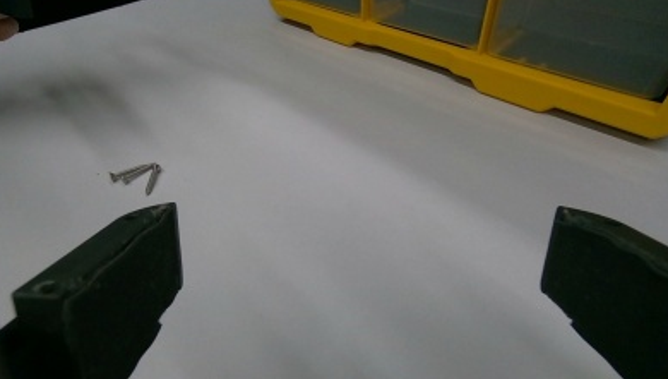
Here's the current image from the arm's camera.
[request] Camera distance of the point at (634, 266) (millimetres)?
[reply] About 65 mm
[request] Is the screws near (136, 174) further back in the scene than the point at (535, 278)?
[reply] Yes
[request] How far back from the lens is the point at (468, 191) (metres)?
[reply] About 0.221 m
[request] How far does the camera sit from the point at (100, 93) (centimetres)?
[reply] About 33.9 cm
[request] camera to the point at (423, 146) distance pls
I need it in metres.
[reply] About 0.254 m
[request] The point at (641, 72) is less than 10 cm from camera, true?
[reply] No
